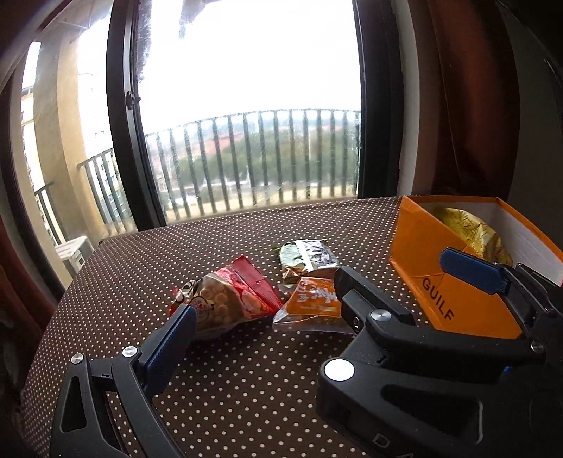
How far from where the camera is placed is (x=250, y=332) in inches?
9.06

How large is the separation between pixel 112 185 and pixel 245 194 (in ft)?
5.451

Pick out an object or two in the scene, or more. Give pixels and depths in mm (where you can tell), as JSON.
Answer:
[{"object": "tall window", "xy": [246, 106]}, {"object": "orange box", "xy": [433, 282], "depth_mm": 211}, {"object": "brown dotted tablecloth", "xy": [246, 395], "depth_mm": 168}]

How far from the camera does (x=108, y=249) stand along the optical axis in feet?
1.286

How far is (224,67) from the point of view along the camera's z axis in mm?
435

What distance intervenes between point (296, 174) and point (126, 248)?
1.756 ft

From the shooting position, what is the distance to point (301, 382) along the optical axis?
7.00 inches

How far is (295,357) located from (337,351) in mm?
45

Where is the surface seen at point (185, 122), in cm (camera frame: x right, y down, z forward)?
(-28.5, -35.3, 50.5)

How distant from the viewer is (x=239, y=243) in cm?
38.3

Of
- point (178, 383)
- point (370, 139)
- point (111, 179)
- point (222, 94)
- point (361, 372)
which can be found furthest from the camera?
point (111, 179)

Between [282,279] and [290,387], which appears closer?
[290,387]

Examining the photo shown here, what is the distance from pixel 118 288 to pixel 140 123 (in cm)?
48.1

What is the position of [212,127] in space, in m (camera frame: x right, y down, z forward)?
(-0.206, -0.340, 0.534)

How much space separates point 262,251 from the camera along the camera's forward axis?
1.180 feet

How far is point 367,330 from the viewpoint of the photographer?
0.066 m

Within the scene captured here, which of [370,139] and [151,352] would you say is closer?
[151,352]

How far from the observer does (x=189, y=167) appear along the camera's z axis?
1.915 ft
